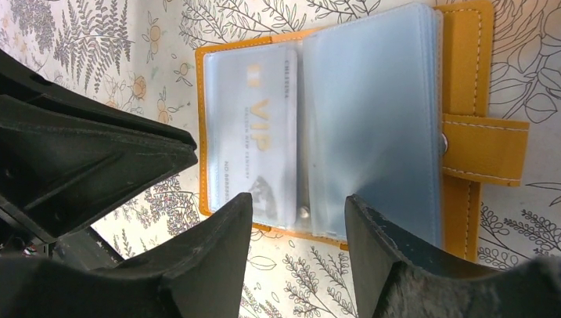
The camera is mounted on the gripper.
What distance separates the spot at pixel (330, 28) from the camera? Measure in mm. 144 mm
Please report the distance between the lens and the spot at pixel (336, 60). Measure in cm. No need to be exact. 14 cm
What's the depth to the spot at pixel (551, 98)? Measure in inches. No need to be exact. 4 in
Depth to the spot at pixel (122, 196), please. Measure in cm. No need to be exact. 18 cm
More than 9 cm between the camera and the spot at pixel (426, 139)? Yes
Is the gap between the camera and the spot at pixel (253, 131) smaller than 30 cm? Yes
